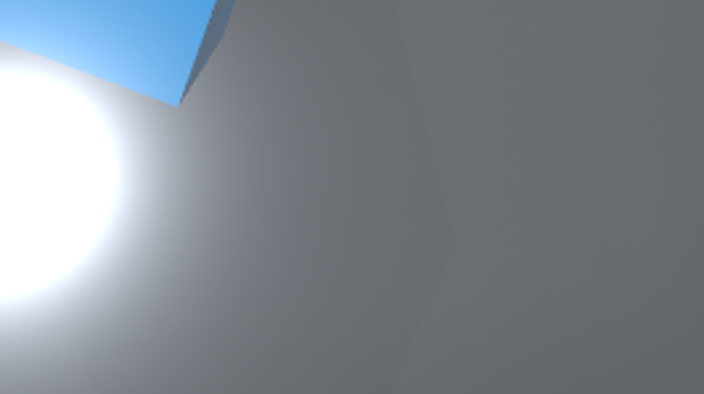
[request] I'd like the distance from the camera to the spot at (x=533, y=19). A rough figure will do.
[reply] 20 centimeters
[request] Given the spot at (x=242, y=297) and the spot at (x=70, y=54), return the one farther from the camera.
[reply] The spot at (x=242, y=297)
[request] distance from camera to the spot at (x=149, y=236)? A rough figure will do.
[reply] 21 centimeters
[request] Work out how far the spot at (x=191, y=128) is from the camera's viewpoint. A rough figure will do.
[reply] 20 centimeters
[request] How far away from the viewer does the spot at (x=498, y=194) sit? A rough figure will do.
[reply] 21 centimeters
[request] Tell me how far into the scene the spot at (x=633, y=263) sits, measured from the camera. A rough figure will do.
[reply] 21 centimeters
